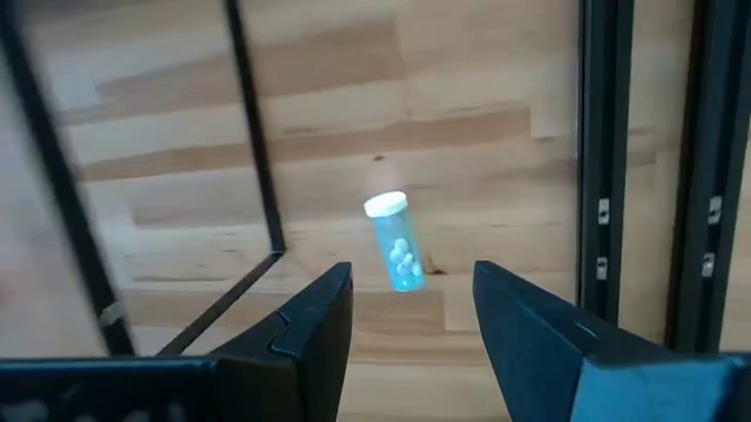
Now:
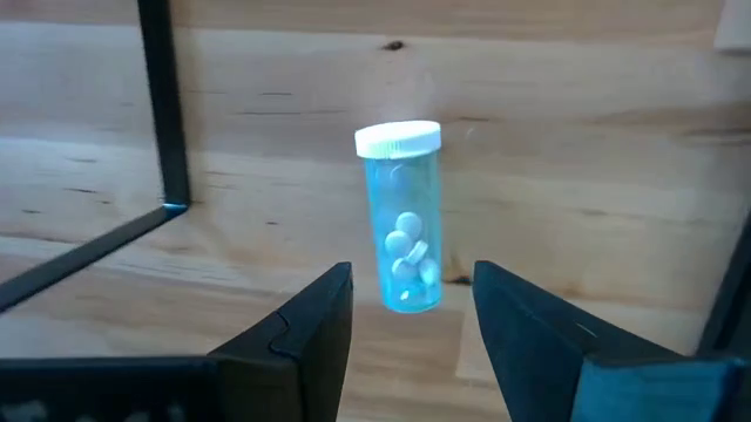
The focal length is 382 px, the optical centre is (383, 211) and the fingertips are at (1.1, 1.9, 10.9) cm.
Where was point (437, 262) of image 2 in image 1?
[419, 263]
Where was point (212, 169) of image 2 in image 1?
[295, 230]
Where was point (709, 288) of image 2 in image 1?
[571, 258]
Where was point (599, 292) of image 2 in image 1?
[514, 268]
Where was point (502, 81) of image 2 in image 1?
[435, 167]
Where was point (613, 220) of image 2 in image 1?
[509, 228]
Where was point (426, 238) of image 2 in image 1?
[410, 251]
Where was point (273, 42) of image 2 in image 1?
[319, 164]
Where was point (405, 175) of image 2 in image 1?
[394, 220]
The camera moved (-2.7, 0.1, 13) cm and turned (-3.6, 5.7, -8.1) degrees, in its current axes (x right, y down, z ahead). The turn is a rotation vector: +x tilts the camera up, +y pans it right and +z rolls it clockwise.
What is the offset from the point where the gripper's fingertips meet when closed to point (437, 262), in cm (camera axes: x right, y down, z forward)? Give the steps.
Same point in image 1: (419, 263)
Lens distortion: small
Without the rotation = (419, 263) rotated by (3.6, -5.7, 8.1) degrees = (375, 240)
Disparity in x = 375 - 437 = -62 px
Pixels from centre = 375 - 383 = -8 px
Depth = (focal length * move right - pixels from centre * move ahead) / disparity = (382 * (-2.7) - (-8) * 13) / (-62) = (-1031.4 - (-104)) / (-62) = -927.4 / (-62) = 15.0 cm
Right of the camera = (x - centre x) * depth / focal length = (437 - 383) * 15.0 / 382 = 2.1 cm
Down from the camera = (y - centre y) * depth / focal length = (262 - 211) * 15.0 / 382 = 2.0 cm
Offset = (right, down, depth) - fingertips = (2.1, 2.0, 15.0) - (1.1, 1.9, 10.9) = (1.0, 0.1, 4.1) cm
Would the fingertips close on that exact spot? no
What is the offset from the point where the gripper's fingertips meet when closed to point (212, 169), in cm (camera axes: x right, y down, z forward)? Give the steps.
Same point in image 1: (295, 230)
Lens distortion: small
Without the rotation = (295, 230) rotated by (3.6, -5.7, 8.1) degrees = (254, 191)
Disparity in x = 254 - 212 = 42 px
Pixels from centre = 254 - 383 = -129 px
Depth = (focal length * move right - pixels from centre * move ahead) / disparity = (382 * (-2.7) - (-129) * 13) / 42 = (-1031.4 - (-1677)) / 42 = 645.6 / 42 = 15.4 cm
Right of the camera = (x - centre x) * depth / focal length = (212 - 383) * 15.4 / 382 = -6.9 cm
Down from the camera = (y - centre y) * depth / focal length = (169 - 211) * 15.4 / 382 = -1.7 cm
Offset = (right, down, depth) - fingertips = (-6.9, -1.7, 15.4) - (1.1, 1.9, 10.9) = (-8.0, -3.6, 4.5) cm
Would the fingertips close on that exact spot? no
